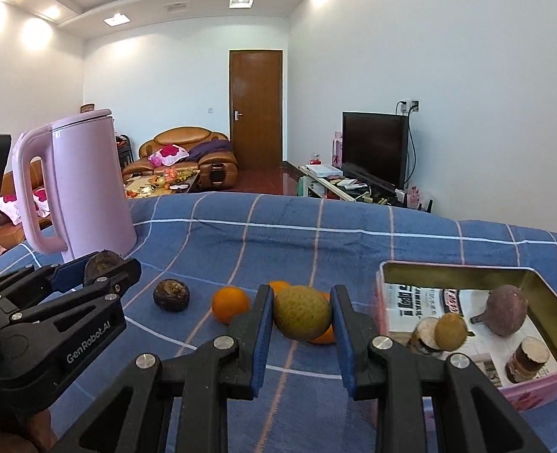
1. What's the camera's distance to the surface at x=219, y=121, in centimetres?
389.5cm
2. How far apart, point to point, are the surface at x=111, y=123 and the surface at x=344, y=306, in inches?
15.0in
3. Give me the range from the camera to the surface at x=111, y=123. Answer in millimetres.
300mm
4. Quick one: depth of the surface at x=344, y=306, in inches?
3.9in
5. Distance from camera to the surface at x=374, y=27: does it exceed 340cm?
No
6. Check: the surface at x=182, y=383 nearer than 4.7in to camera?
Yes
